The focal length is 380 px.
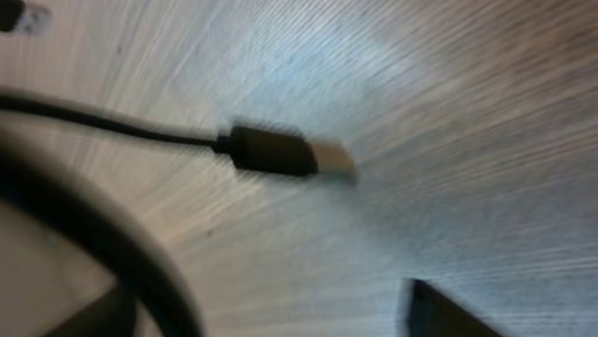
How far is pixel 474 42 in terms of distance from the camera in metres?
0.131

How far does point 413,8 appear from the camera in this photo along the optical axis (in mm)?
139

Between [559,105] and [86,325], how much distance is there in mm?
141

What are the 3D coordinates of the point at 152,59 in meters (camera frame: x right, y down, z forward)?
(-0.103, -0.076, 0.256)

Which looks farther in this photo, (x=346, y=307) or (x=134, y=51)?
(x=134, y=51)

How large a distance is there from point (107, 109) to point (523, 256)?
32.7 centimetres

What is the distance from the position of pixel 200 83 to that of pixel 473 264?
178mm

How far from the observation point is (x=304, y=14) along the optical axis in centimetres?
16.8

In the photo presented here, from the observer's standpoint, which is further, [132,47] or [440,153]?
[132,47]

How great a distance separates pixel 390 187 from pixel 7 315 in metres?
0.741

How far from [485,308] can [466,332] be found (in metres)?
0.110

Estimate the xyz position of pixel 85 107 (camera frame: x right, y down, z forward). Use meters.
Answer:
(-0.212, -0.060, 0.359)

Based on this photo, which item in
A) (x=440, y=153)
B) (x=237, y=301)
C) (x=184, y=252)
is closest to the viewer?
(x=440, y=153)

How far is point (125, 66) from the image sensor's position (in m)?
0.283

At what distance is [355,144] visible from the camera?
0.175 metres

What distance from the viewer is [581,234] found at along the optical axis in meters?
0.131

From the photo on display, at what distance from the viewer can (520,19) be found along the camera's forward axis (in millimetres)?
120

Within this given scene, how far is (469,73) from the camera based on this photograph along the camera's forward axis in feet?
0.443

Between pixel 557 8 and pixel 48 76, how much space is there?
1.499 feet

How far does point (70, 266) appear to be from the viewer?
24.48 inches

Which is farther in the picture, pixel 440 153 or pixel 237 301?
pixel 237 301

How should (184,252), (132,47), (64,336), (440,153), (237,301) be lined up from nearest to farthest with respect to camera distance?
(64,336)
(440,153)
(132,47)
(237,301)
(184,252)

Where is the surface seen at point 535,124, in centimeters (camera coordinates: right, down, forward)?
(7.8, -1.5, 12.8)
